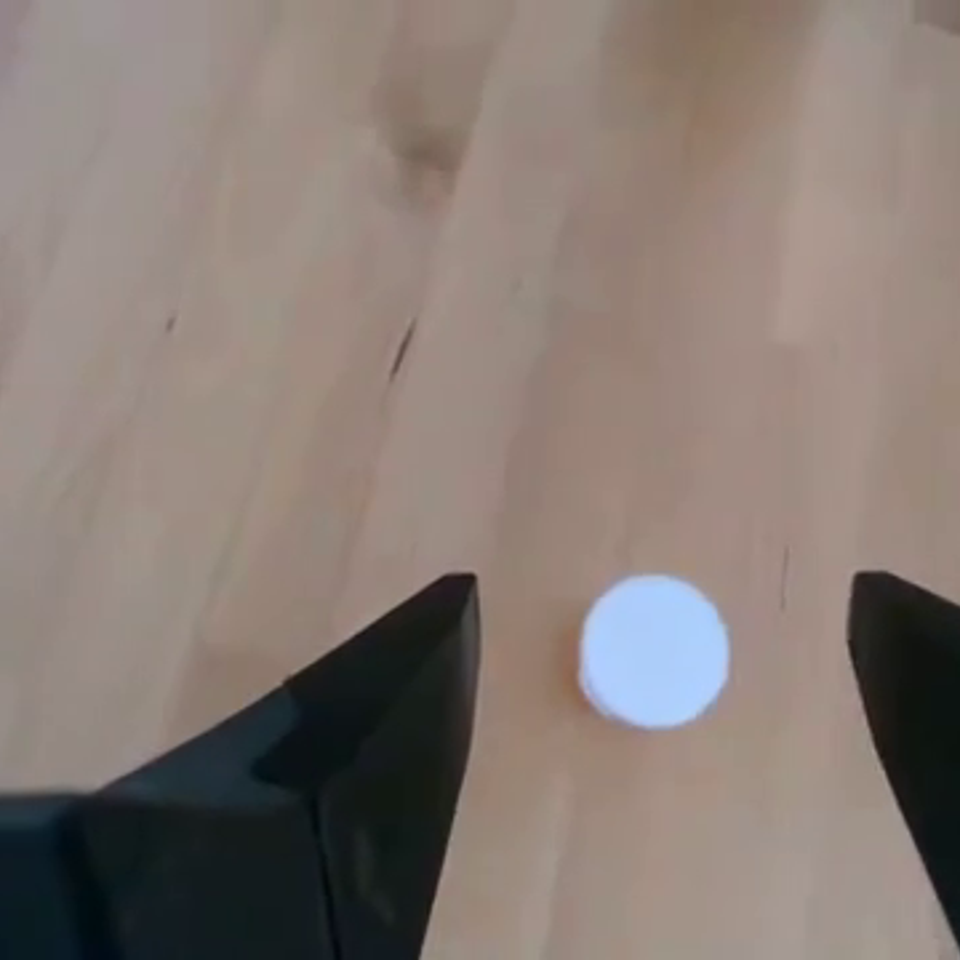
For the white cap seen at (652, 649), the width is 4.4 centimetres.
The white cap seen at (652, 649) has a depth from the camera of 25.3 centimetres.
